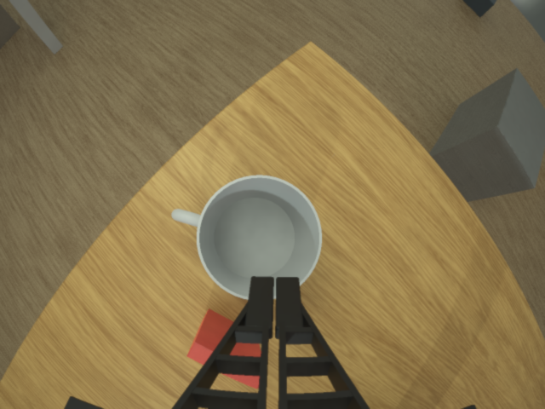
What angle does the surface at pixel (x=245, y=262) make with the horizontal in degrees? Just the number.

0

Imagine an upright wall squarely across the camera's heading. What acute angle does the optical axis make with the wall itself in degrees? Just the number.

10

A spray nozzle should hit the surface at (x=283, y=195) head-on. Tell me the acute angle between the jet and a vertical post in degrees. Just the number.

87

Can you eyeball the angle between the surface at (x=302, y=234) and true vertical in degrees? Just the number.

4

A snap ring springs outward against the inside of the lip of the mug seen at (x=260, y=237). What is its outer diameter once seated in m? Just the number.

0.090

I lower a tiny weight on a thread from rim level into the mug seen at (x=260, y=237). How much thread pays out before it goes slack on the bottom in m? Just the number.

0.074

